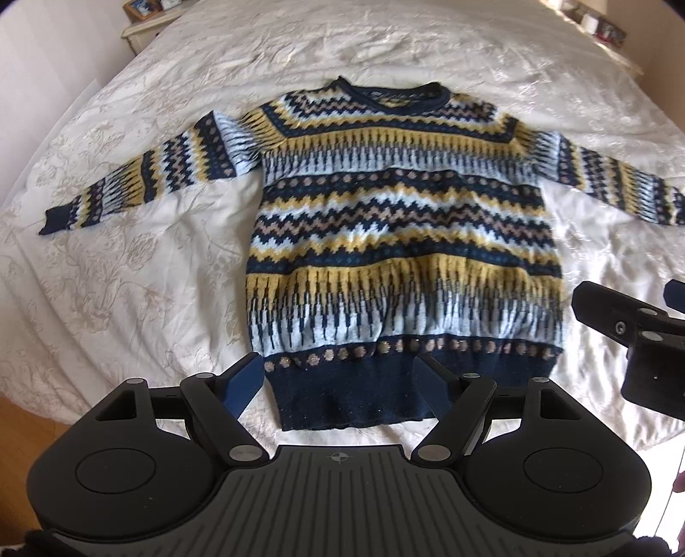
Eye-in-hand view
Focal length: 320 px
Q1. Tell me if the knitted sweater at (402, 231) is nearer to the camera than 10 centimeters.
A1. No.

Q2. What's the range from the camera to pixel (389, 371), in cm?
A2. Approx. 31.4 centimeters.

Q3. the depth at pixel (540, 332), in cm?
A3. Approx. 31.8 centimeters.

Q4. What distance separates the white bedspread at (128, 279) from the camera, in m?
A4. Approx. 0.354 meters.

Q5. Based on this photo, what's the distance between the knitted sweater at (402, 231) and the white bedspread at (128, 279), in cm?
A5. Approx. 35.5 centimeters.

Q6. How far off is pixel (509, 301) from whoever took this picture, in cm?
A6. Approx. 33.0 centimeters.

